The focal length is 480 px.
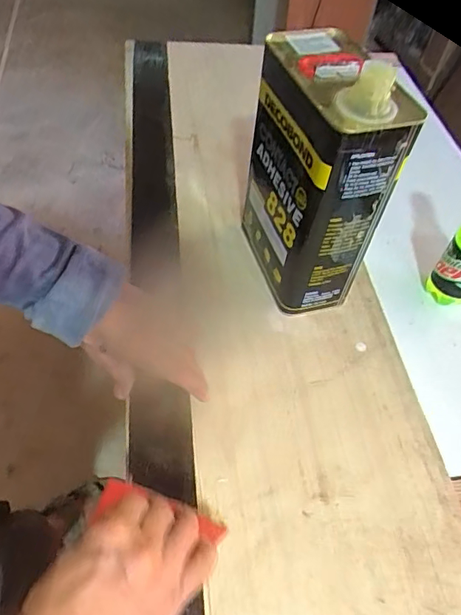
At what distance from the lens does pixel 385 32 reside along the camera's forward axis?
1.681 meters

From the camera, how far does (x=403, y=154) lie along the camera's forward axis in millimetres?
394

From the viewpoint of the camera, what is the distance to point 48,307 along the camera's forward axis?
0.410 metres

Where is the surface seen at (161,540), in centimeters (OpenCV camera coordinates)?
(-4.7, 15.8, 32.7)

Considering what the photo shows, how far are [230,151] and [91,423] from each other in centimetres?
88.2

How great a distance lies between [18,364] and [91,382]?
0.691ft

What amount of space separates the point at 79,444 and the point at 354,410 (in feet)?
3.302

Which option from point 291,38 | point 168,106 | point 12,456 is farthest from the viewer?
point 12,456

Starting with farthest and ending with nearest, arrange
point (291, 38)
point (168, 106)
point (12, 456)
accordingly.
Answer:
point (12, 456)
point (168, 106)
point (291, 38)

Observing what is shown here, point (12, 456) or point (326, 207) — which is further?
point (12, 456)

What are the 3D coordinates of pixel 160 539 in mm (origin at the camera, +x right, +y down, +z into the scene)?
(-47, 157, 328)

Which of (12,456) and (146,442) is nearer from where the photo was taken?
(146,442)

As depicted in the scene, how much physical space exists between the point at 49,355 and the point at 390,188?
1.090 m

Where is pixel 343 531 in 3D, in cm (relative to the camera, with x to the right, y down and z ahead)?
(9.8, 19.5, 42.3)

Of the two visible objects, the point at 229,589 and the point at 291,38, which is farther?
the point at 291,38

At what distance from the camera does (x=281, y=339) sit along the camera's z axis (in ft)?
1.748

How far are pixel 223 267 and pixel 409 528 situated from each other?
0.341 metres

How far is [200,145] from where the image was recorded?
2.377ft

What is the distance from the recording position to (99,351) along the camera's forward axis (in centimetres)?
43.6

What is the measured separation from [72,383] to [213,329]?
0.869 m

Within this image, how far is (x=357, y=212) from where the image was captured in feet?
1.428

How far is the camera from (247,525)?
1.379 feet

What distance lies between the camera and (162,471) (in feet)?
1.456
